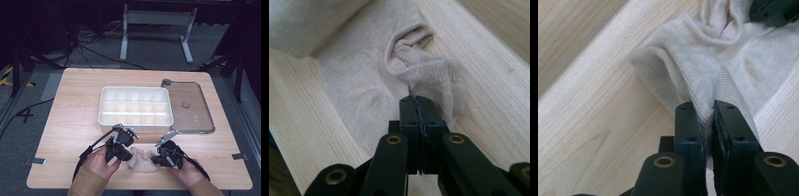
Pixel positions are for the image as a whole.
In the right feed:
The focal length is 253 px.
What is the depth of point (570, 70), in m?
0.156
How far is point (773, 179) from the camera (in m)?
0.062
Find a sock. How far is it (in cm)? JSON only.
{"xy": [713, 61], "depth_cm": 12.7}
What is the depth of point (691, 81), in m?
0.107
